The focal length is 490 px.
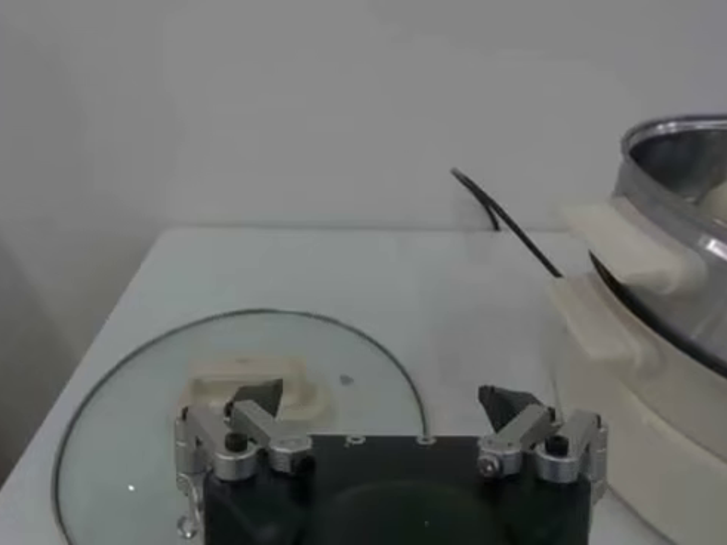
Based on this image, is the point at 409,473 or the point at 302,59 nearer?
the point at 409,473

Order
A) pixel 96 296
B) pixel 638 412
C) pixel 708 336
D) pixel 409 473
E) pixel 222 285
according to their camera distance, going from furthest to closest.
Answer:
pixel 96 296
pixel 222 285
pixel 638 412
pixel 708 336
pixel 409 473

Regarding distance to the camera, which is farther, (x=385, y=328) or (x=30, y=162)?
(x=30, y=162)

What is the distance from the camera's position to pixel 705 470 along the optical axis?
0.934ft

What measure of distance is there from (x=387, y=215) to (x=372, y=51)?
0.673ft

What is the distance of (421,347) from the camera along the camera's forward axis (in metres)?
0.477

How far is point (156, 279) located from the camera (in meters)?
0.547

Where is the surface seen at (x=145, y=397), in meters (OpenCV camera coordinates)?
(-0.182, 0.104, 0.402)

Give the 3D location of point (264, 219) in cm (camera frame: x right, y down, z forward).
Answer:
(-13.3, -7.0, 64.9)

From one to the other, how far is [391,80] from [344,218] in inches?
7.27

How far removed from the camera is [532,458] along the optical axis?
15.6cm

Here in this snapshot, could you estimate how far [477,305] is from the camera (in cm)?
53.4

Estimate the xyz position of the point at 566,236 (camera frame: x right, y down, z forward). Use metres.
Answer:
(0.281, -0.050, 0.680)

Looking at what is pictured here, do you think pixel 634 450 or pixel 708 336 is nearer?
pixel 708 336

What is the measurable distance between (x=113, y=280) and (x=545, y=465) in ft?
2.209

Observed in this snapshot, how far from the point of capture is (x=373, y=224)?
2.164 ft

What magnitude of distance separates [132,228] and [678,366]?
0.619 m

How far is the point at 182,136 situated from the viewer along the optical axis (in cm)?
58.2

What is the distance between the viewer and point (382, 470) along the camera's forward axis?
0.150m

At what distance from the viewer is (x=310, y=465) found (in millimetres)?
151

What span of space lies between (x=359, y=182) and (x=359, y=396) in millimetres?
305

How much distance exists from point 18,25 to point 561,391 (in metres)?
0.655

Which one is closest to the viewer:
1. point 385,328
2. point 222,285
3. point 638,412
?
point 638,412
